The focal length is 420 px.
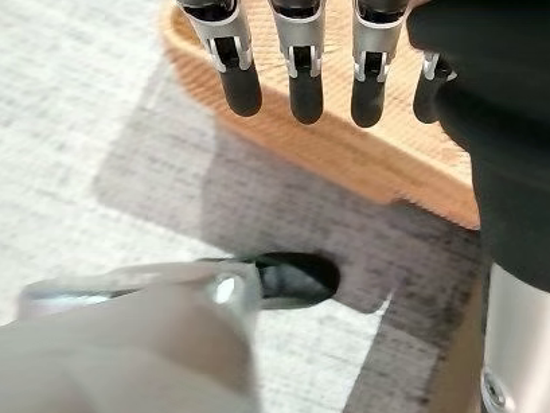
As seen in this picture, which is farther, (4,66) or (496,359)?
(4,66)

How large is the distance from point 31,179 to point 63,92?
0.111m

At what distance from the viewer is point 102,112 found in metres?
0.543

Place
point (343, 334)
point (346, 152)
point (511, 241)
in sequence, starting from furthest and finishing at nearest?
point (343, 334), point (346, 152), point (511, 241)

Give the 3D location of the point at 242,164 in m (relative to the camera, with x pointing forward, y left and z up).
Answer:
(0.545, 0.040, 0.053)

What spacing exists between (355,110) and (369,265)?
0.387 m

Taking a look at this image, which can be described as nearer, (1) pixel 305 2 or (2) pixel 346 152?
(1) pixel 305 2

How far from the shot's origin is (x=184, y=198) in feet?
1.759

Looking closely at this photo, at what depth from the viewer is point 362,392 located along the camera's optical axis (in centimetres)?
53.3

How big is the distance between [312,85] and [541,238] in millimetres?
131

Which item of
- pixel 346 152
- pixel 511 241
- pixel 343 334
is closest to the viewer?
pixel 511 241

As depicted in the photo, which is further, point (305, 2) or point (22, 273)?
point (22, 273)

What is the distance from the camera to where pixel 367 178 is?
0.445 metres

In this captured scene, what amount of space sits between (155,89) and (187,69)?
20.9 centimetres

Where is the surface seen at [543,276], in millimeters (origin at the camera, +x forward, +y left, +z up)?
(68, -46, -12)

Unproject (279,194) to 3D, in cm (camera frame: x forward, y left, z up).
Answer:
(54.5, -0.6, 1.6)

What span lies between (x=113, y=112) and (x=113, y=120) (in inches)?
0.40

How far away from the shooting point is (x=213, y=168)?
542 millimetres

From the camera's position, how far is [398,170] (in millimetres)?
378

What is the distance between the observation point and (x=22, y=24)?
21.70 inches

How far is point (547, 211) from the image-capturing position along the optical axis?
60 millimetres

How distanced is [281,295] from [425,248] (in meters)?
0.206

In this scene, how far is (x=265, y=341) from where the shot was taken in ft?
1.741
